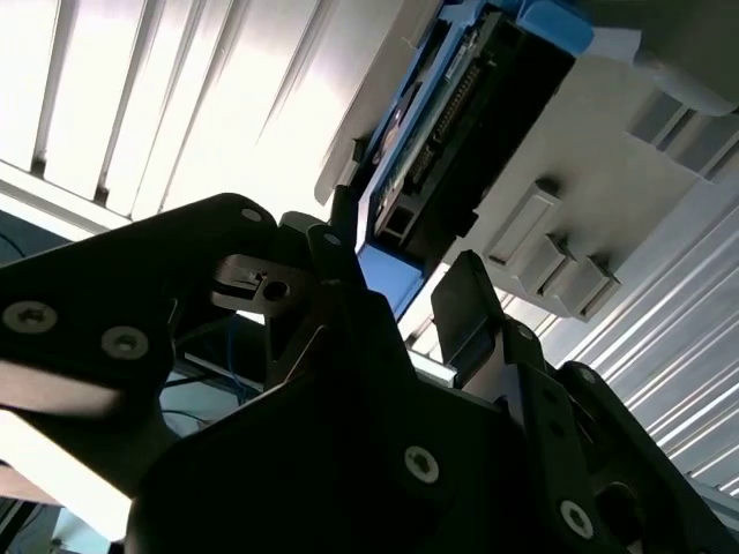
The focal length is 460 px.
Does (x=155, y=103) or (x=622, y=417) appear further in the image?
(x=155, y=103)

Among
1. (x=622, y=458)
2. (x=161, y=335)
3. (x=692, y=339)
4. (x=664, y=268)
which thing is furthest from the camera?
(x=692, y=339)

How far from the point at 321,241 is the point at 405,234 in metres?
0.032

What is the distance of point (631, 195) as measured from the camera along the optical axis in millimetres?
283

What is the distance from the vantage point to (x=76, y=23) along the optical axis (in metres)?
0.243

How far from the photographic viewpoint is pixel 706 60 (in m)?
0.118

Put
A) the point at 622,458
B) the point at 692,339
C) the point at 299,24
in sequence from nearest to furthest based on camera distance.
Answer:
1. the point at 622,458
2. the point at 299,24
3. the point at 692,339

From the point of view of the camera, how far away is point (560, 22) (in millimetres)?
98

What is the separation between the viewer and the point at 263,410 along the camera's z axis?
7.1 cm

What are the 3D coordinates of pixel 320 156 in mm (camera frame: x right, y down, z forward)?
(-29, -72, 279)

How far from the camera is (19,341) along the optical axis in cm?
6.1

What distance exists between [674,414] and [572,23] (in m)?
0.406

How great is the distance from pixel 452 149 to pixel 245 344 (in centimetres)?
118.7

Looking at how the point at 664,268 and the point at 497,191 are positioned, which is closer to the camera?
the point at 497,191

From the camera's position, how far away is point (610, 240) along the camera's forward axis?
0.300 m

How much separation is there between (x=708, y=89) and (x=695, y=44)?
13mm

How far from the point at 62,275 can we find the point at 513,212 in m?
0.258

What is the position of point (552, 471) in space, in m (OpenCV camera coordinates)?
(0.030, 0.032, 0.073)

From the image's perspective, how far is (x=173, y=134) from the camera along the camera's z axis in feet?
0.899

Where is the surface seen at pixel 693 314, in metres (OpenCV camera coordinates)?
(0.241, 0.030, 0.336)

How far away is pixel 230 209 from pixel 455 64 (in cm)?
8.0

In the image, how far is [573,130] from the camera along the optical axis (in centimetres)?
26.2

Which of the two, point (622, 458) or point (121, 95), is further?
point (121, 95)
